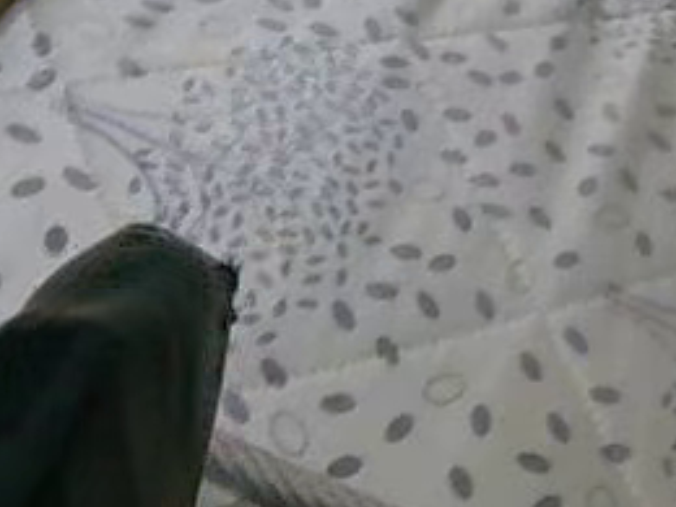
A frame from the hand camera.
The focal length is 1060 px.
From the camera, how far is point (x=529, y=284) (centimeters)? Approximately 28.4 cm
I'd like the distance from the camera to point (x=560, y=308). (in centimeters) Approximately 28.2 cm
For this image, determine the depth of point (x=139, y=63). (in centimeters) Approximately 29.4 cm
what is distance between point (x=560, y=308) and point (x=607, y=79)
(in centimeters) Approximately 9.0 cm
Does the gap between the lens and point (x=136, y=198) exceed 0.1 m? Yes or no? Yes
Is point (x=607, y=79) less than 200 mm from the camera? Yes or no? No
